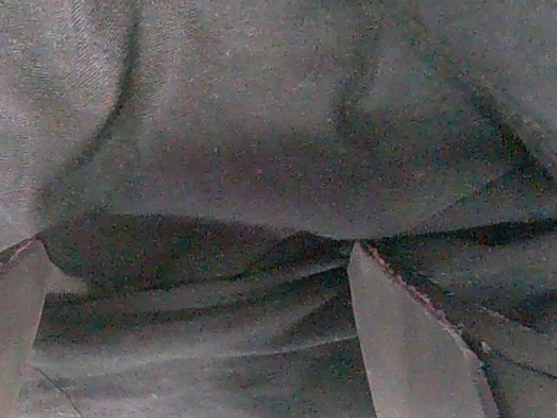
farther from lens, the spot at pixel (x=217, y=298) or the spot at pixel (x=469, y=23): The spot at pixel (x=217, y=298)
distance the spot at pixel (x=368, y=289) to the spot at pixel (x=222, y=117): 0.055m
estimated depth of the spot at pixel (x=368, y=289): 0.139m
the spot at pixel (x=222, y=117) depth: 0.141m
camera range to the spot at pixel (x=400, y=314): 0.116m
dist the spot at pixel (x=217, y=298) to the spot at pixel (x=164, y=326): 0.018m
